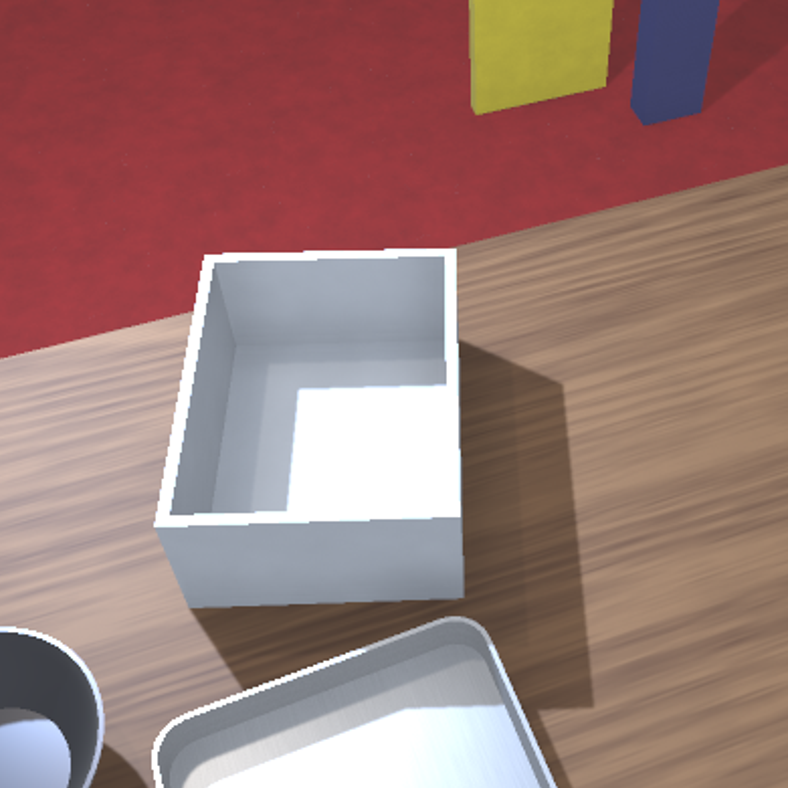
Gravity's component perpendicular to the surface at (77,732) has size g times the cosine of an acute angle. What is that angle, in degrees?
53
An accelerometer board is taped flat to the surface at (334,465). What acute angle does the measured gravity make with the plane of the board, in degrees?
90
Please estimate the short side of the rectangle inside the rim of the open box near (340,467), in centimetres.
15
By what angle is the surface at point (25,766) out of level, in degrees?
0
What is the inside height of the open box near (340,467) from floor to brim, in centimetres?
8
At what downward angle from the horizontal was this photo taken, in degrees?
51
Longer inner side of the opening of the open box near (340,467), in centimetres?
19
